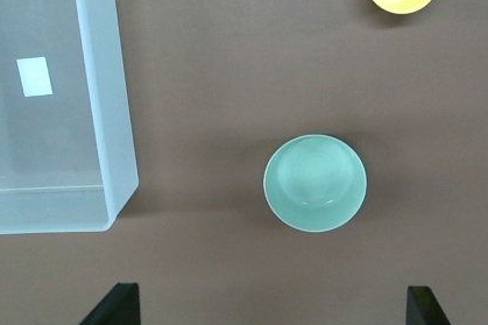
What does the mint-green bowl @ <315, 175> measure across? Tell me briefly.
Probably around 12.6 cm.
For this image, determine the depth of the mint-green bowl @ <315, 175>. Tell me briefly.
Approximately 57.8 cm.
